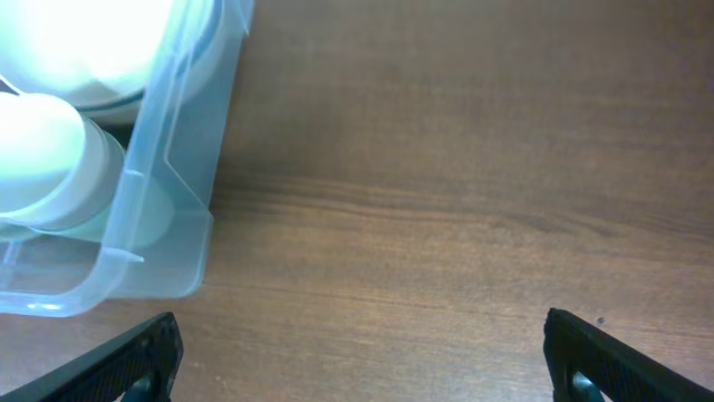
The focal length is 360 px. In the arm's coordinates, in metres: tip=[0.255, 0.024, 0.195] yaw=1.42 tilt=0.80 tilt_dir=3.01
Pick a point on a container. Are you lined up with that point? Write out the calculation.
Container: at (63, 273)
Where the gripper would land if lowered vertically: (360, 338)
Error right in the picture ≈ -0.260 m
Error up in the picture ≈ 0.051 m
Picture right, in the arm's axes = (cos(yaw), sin(yaw)) = (cos(1.42), sin(1.42)) = (0.150, 0.989)
Picture up, in the arm's axes = (-sin(yaw), cos(yaw)) = (-0.989, 0.150)
Move = error right * picture right + error up * picture up = -0.260 * (0.150, 0.989) + 0.051 * (-0.989, 0.150) = (-0.089, -0.249) m
New position = tip + move = (0.255, 0.024) + (-0.089, -0.249) = (0.166, -0.225) m
Length of the move = sqrt((-0.089)^2 + (-0.249)^2) = 0.264 m
Lined up (within 0.02 m)? 0.264 >= 0.02, so no
